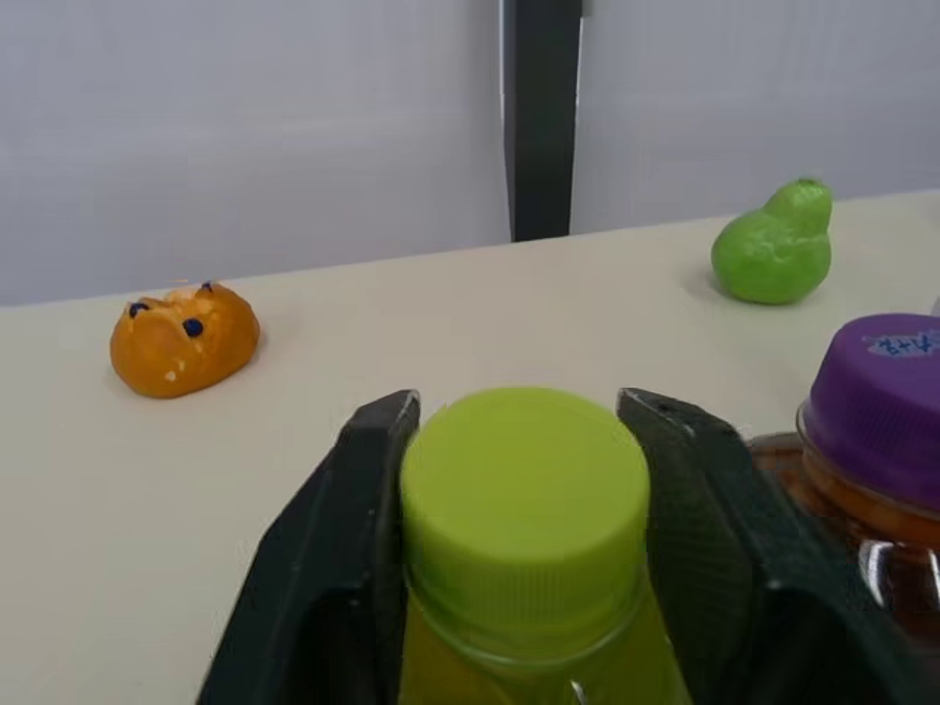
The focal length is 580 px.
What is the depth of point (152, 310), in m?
0.341
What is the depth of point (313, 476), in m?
0.071
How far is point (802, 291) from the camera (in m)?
0.397
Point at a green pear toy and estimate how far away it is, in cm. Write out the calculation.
Location: (771, 246)
Edges: (757, 210), (811, 291)
Size in the image = sqrt((811 - 757)**2 + (291 - 210)**2) = 97 px
Real size ~ 6.7 cm
Depth = focal length * real size / size in the image = 580 * 6.7 / 97 = 40.1 cm
